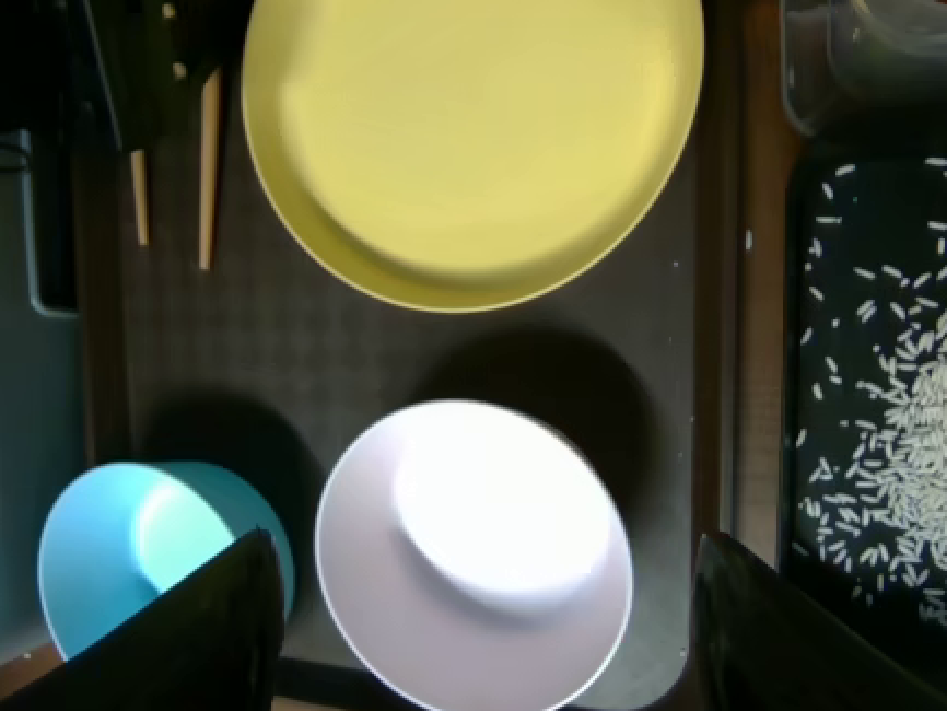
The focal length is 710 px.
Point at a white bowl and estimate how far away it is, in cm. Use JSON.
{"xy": [473, 554], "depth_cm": 30.2}
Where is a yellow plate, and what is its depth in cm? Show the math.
Pixel: (473, 73)
Edge pixels: (246, 127), (687, 127)
Size in the image = 687 - 246 = 441 px
Physical size: about 17.9 cm
Distance from the camera = focal length * physical size / size in the image = 710 * 17.9 / 441 = 28.8 cm
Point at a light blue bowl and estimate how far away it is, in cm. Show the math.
Pixel: (143, 519)
Edge pixels: (37, 573), (279, 520)
Size in the image = sqrt((279 - 37)^2 + (573 - 520)^2) = 248 px
Physical size: about 11.3 cm
Distance from the camera = focal length * physical size / size in the image = 710 * 11.3 / 248 = 32.4 cm
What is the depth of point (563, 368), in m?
0.285
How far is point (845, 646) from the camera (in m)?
0.066
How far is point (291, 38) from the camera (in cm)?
30.0
